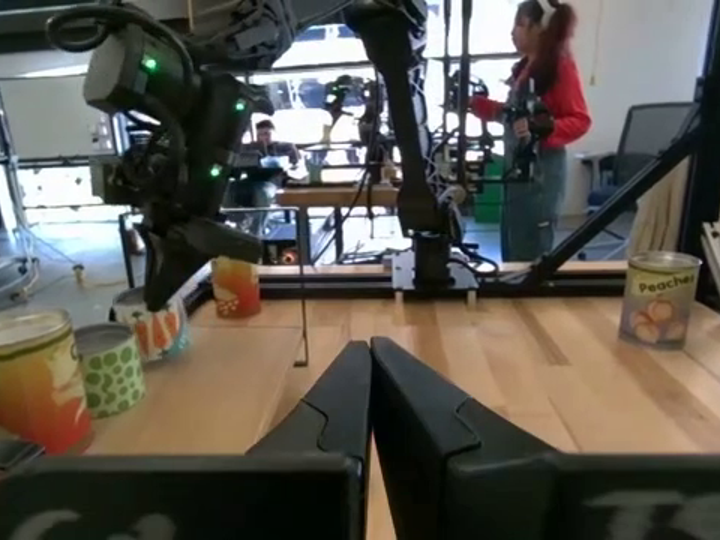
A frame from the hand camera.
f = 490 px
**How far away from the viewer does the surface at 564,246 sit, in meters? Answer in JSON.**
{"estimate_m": 0.725}

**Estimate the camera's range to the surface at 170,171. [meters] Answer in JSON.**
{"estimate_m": 0.372}

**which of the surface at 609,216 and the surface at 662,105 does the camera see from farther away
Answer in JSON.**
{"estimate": "surface at 662,105"}

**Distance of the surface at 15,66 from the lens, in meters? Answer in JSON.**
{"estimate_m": 3.700}

